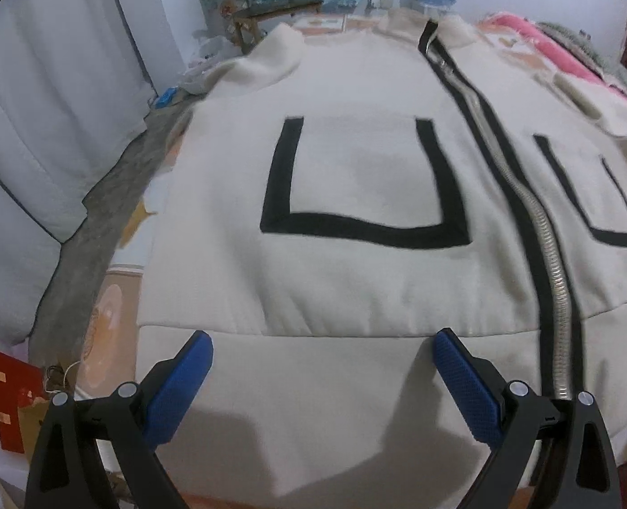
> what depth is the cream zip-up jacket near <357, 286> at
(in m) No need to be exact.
It's about 0.13 meters away.
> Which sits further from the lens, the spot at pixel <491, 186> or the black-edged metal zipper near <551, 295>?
I'd go with the spot at pixel <491, 186>.
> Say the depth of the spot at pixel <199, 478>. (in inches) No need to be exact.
That's 4 inches.
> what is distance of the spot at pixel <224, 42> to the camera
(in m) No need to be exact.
The camera is 1.27 meters from the spot at pixel <224, 42>.
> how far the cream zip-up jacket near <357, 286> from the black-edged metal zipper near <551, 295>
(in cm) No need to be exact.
Roughly 11 centimeters.
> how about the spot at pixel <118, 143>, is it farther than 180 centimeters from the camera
no
